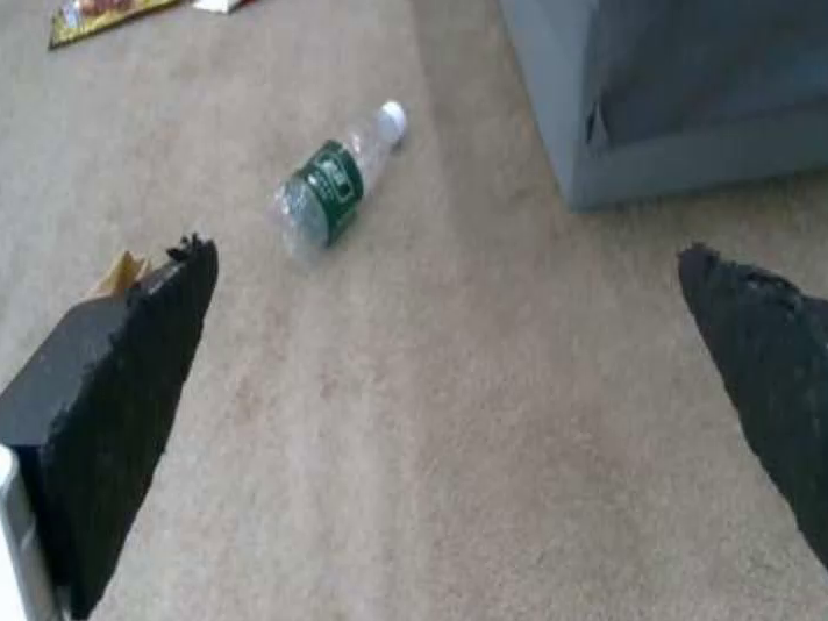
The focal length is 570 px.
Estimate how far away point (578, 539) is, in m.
0.409
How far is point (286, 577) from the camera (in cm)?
41.8
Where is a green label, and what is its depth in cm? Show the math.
Pixel: (332, 175)
Edge pixels: (316, 198), (361, 178)
Apparent size = sqrt((361 - 316)^2 + (198 - 178)^2) = 49 px
True size: about 4.9 cm
Distance from the camera = focal length * true size / apparent size = 570 * 4.9 / 49 = 57.0 cm
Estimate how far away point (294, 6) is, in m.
0.838
